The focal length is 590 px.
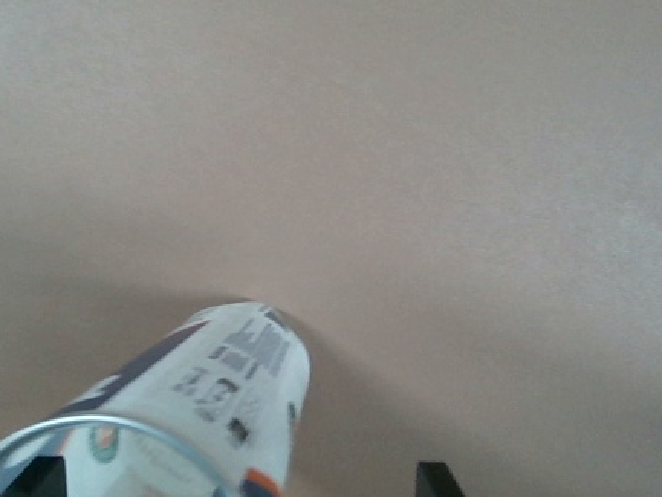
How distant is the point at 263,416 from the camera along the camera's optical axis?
0.618 ft

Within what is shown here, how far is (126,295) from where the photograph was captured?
1.098ft

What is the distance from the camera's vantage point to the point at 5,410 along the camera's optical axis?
13.31 inches

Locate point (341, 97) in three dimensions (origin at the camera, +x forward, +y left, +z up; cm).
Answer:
(33.0, -0.5, 8.3)

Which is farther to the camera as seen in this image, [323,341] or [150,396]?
[323,341]

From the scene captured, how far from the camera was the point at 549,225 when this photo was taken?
33.1 centimetres

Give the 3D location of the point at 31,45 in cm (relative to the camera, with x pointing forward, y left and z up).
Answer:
(33.0, 17.2, 11.7)

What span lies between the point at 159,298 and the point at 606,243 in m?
0.248

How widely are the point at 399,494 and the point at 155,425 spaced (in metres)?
0.233

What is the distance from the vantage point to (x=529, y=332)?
333 millimetres

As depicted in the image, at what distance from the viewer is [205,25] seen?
12.95 inches

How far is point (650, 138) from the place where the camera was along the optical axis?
1.079 ft

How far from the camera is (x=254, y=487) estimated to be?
5.95 inches

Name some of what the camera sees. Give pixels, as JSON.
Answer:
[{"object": "can", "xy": [187, 479]}]

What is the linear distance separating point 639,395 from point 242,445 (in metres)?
0.260

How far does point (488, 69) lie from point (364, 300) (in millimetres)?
141

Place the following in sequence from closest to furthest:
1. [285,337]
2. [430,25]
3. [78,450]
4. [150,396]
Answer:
[150,396] → [78,450] → [285,337] → [430,25]

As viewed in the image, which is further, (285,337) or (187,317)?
(187,317)
